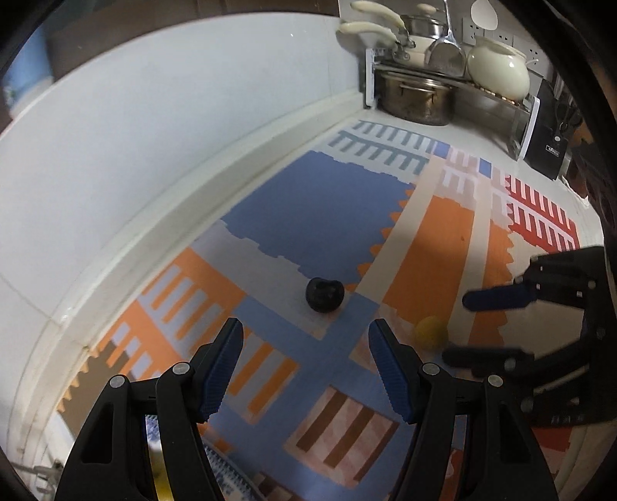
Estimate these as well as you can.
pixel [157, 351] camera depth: 0.18m
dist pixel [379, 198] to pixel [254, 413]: 0.26m
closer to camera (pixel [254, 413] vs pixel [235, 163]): pixel [254, 413]
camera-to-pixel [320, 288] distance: 0.18m
